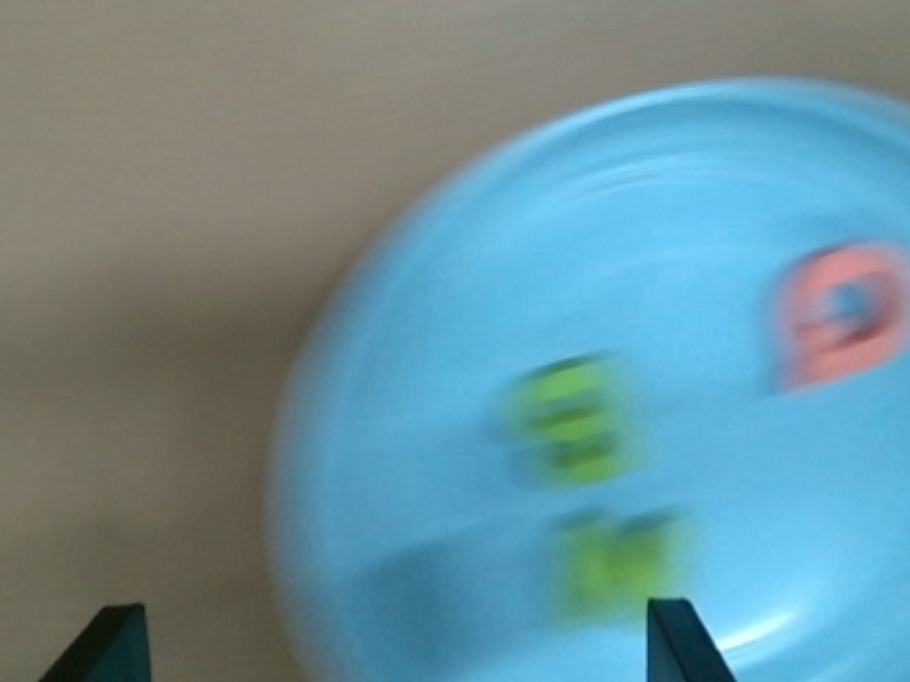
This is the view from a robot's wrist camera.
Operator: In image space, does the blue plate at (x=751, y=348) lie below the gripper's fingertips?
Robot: no
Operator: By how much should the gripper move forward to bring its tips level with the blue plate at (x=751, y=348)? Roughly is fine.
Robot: about 6 cm
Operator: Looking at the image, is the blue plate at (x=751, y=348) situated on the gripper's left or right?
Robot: right
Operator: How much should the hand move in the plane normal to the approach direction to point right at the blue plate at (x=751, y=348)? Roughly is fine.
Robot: right: 9 cm and up: 4 cm
